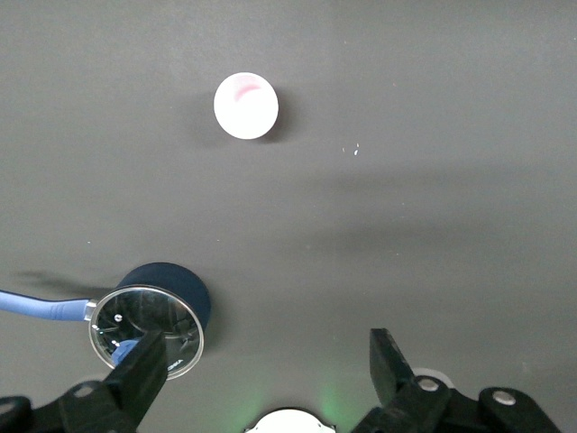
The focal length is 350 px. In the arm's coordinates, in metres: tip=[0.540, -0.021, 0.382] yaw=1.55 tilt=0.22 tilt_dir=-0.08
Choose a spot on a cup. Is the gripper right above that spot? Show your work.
Cup: pixel (246, 105)
Going straight down, the gripper lands at: (287, 184)
Offset right in the image ≈ -0.051 m
Offset up in the image ≈ 0.114 m
Image right, in the arm's axes = (cos(yaw), sin(yaw)) = (cos(1.55), sin(1.55)) = (0.021, 1.000)
Image up, in the arm's axes = (-sin(yaw), cos(yaw)) = (-1.000, 0.021)
Move = offset right * image right + offset up * image up = -0.051 * (0.021, 1.000) + 0.114 * (-1.000, 0.021) = (-0.115, -0.049) m
Goal = tip + move = (0.540, -0.021) + (-0.115, -0.049) = (0.425, -0.070) m
Distance to move = sqrt((-0.115)^2 + (-0.049)^2) = 0.125 m
Lined up (within 0.02 m)? 0.125 >= 0.02, so no
